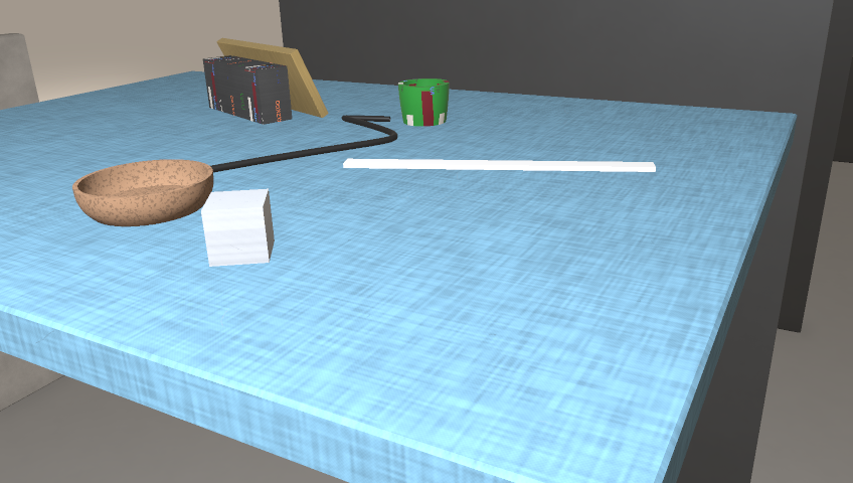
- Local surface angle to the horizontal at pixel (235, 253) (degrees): 90
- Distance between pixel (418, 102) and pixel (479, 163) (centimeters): 15
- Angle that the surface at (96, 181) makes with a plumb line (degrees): 6
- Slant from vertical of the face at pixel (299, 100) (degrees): 24
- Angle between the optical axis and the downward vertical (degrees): 68
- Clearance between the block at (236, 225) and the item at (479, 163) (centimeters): 15
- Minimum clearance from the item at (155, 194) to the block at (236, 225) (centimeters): 5
